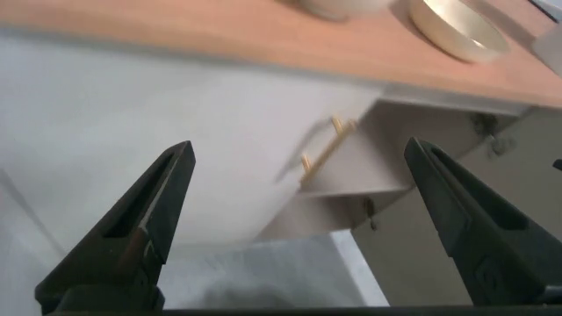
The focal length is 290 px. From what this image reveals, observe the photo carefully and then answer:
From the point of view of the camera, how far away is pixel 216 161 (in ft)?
1.192

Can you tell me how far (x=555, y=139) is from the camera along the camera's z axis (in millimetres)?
471

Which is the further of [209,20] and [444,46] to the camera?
[444,46]

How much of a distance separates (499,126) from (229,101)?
0.542m

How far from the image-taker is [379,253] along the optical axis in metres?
0.832

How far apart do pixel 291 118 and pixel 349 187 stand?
36.8 cm

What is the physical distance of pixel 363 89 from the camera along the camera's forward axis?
0.326m

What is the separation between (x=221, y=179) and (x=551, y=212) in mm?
559

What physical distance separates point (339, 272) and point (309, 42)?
3.076 ft

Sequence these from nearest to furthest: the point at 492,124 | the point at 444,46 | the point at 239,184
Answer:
the point at 444,46 → the point at 239,184 → the point at 492,124

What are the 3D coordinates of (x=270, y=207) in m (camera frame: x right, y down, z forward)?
(-0.020, 0.092, 0.566)

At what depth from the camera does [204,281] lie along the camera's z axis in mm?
821

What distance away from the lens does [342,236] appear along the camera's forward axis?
1.088 m

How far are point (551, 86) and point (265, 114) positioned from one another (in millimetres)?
443

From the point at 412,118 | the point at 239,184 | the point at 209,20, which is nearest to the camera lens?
the point at 209,20

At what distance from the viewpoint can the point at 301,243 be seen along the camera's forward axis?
1.009 meters

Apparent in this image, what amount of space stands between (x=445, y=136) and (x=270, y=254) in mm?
622

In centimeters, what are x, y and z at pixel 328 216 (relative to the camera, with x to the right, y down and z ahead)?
(15.8, 17.9, 92.5)

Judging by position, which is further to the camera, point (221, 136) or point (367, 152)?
point (367, 152)

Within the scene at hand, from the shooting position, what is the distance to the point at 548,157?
18.95 inches

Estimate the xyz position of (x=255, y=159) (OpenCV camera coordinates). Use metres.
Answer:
(-0.032, -0.002, 0.389)

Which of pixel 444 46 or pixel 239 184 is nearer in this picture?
pixel 444 46

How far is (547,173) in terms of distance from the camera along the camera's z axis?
0.484 metres
